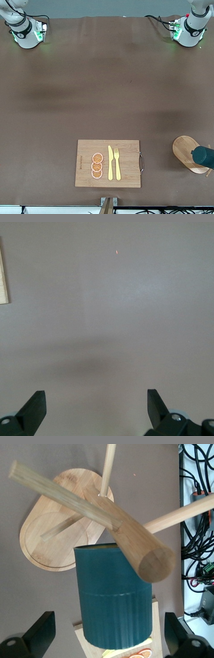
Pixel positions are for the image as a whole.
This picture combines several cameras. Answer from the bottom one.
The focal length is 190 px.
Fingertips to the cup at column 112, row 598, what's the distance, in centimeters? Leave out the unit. 2.3
